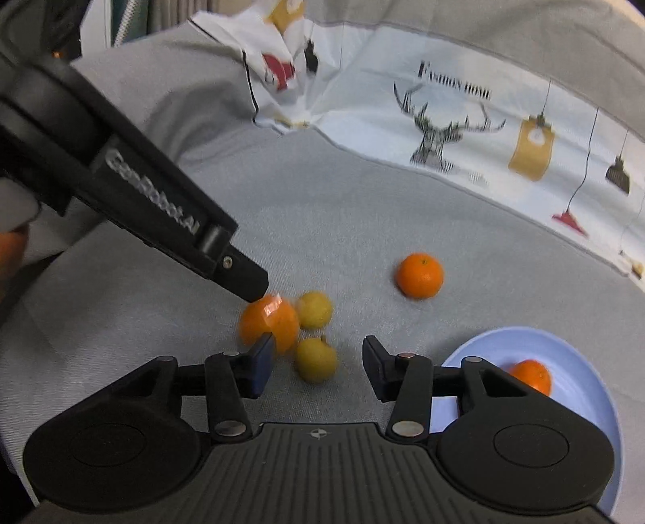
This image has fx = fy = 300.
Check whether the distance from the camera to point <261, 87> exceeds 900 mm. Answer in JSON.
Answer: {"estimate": false}
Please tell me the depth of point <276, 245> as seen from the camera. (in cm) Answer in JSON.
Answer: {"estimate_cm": 26.2}
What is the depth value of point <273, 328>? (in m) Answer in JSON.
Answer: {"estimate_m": 0.174}
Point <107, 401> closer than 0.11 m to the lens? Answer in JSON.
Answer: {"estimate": true}
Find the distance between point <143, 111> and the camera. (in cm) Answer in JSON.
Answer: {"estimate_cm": 23.8}
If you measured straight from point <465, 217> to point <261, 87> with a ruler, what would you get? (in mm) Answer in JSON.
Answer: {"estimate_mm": 338}
